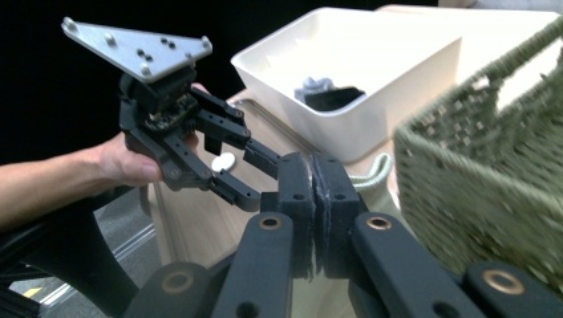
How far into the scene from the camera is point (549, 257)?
0.12 m

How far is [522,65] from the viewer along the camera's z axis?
0.19 meters

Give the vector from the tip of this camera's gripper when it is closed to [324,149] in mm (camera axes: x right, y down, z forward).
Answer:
(42, -20, 221)

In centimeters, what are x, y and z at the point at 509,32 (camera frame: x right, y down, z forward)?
(31.7, -17.6, 39.6)

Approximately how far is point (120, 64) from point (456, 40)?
1.021 feet

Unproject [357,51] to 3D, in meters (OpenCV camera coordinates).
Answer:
(0.128, -0.178, 0.473)

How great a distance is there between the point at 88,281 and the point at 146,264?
3.007 feet

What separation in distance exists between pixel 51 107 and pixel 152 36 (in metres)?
0.94

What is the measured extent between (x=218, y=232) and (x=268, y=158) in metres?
0.12

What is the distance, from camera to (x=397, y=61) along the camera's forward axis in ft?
1.36

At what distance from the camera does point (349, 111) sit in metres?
0.27

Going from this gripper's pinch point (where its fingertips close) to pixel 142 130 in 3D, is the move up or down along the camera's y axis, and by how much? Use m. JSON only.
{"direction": "up", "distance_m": 0.031}

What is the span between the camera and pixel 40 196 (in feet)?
1.12

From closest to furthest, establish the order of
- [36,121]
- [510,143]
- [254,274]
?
[254,274] → [510,143] → [36,121]

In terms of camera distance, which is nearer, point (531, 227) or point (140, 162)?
point (531, 227)

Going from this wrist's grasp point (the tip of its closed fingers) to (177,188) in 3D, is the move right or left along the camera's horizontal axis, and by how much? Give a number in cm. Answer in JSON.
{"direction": "left", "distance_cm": 8.9}

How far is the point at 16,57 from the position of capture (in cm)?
82.7

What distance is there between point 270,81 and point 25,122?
0.86 metres

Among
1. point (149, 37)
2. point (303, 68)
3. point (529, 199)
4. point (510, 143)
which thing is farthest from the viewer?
point (303, 68)

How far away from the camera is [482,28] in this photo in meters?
0.43

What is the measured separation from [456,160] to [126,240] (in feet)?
5.16

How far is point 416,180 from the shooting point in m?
0.17

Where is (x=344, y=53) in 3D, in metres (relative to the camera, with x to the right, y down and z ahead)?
(0.110, -0.180, 0.490)

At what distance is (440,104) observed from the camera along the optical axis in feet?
0.56

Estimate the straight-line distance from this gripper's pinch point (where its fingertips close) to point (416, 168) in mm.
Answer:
86

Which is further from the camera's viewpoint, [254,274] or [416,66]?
[416,66]

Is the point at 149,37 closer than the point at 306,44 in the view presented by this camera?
Yes
